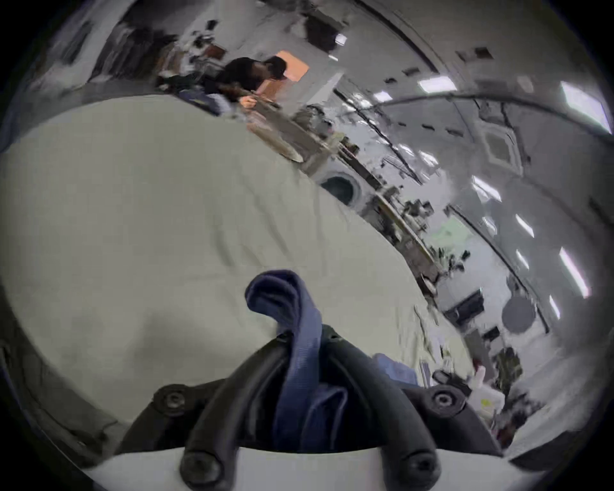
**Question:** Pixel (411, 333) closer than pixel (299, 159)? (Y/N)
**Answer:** Y.

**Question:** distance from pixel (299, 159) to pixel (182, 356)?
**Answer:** 73.7 inches.

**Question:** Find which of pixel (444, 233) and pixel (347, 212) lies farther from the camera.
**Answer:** Pixel (444, 233).

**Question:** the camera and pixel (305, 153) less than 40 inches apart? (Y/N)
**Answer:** N.

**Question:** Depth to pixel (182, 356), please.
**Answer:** 6.5 inches.

